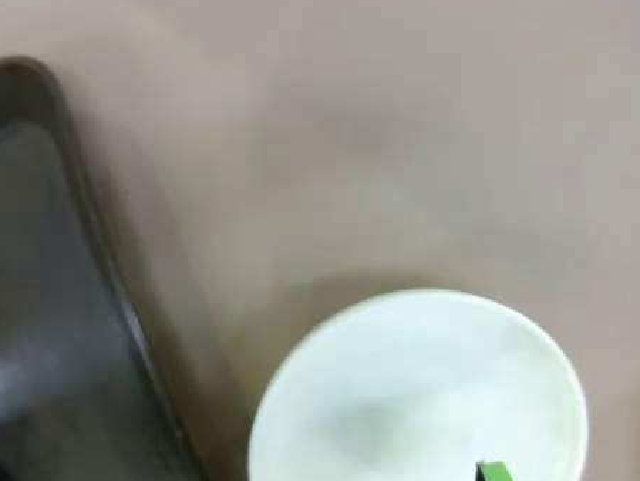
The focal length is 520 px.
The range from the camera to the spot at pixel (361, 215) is 0.190 m.
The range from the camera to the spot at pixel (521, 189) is 0.191 m.
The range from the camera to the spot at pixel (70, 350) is 0.186 m.
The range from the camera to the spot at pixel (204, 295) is 0.190 m.
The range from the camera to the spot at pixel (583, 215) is 0.192 m.
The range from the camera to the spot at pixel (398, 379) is 0.186 m.
